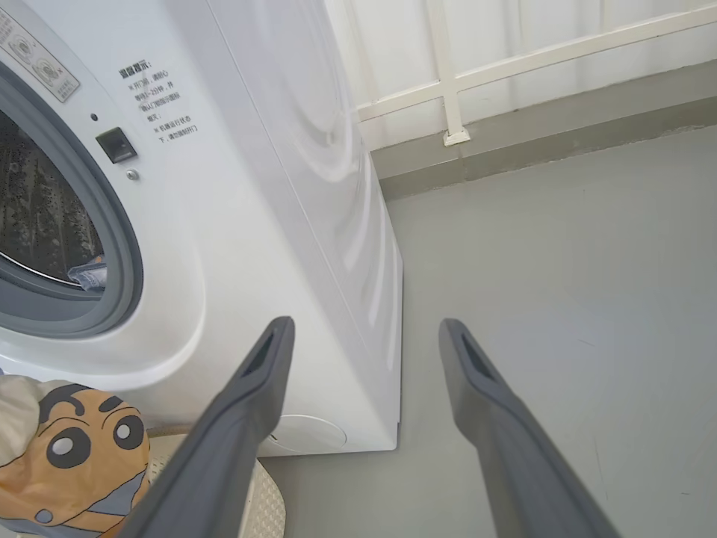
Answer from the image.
the white railing seen at (454, 82) camera range (metres) = 0.79
pixel (520, 74) depth (metres) = 0.82
farther-by pixel (398, 302) vs pixel (74, 488) (metres) = 0.27
